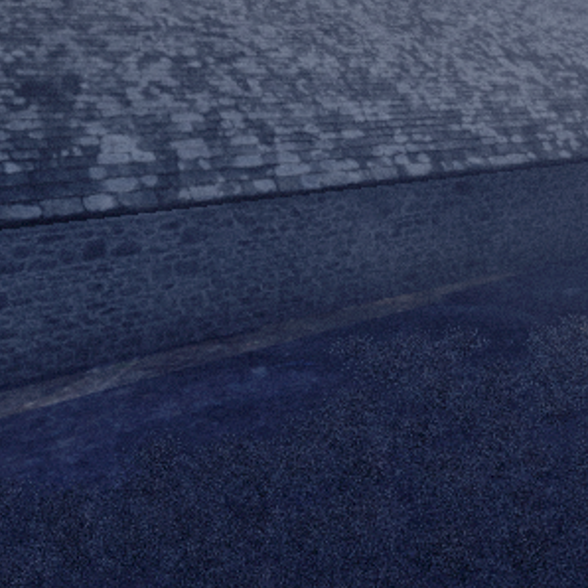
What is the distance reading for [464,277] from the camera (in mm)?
15681

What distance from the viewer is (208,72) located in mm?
13933

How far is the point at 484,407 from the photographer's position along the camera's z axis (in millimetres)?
9390

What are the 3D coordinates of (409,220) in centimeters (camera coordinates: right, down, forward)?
(277, -176, 1448)

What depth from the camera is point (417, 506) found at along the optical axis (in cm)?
730

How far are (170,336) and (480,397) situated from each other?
628 cm

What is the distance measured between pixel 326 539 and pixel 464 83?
13.3 m

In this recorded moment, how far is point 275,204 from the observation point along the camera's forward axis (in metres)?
13.0

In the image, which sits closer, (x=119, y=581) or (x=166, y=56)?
(x=119, y=581)

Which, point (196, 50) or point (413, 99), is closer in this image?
point (196, 50)

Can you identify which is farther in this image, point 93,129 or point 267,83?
point 267,83

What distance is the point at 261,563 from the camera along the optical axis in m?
6.71

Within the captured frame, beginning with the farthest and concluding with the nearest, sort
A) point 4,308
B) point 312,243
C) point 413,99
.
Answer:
point 413,99 > point 312,243 > point 4,308

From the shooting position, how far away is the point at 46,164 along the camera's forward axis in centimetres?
1178

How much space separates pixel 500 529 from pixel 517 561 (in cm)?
36

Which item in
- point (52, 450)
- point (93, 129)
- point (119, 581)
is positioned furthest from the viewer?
point (93, 129)

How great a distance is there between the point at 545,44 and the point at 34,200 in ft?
50.9

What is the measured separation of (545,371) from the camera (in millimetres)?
10016

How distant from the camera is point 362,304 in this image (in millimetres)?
14541

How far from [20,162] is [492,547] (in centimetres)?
980

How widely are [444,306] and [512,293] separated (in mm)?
1929

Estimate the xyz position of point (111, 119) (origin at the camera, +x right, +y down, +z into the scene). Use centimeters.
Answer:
(-338, -338, 1264)

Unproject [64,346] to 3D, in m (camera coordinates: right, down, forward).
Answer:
(-4.01, 0.90, 12.21)
